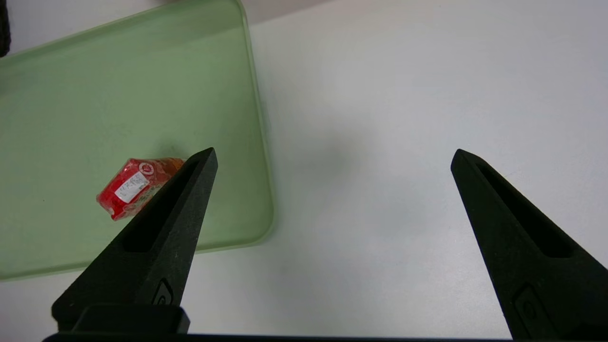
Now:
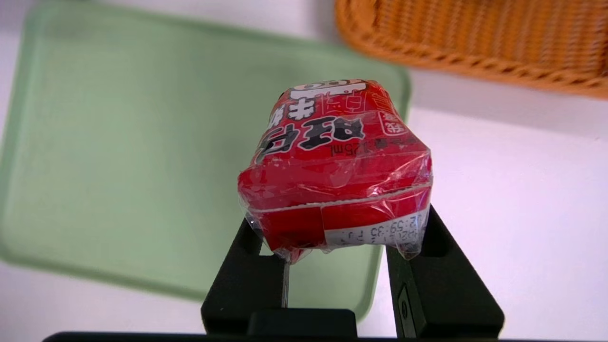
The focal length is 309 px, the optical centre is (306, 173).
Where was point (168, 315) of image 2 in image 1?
hidden
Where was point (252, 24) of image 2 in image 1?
[114, 21]
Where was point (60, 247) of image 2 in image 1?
[33, 255]
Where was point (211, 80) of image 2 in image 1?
[98, 78]
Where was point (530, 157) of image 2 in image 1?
[382, 15]
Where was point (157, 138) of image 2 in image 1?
[75, 140]
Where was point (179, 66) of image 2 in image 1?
[74, 78]
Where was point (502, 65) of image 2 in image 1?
out of view
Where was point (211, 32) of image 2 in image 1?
[87, 41]
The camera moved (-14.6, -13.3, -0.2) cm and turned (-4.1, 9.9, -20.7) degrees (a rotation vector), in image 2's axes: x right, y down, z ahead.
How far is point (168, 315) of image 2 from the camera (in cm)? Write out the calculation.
Match in image 1: hidden, so can't triangulate
Estimated depth ~ 30.5 cm
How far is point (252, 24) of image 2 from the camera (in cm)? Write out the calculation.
Match in image 1: (114, 21)
Lens distortion: small
Without the rotation = (114, 21) rotated by (4.1, -9.9, 20.7) degrees = (106, -108)
Parallax in x = 106 - 252 = -146 px
Pixels from centre = 106 - 306 = -200 px
Depth = (focal length * move right - pixels from centre * move ahead) / parallax = (309 * (-14.6) - (-200) * (-0.2)) / (-146) = (-4511.4 - 40) / (-146) = -4551.4 / (-146) = 31.2 cm
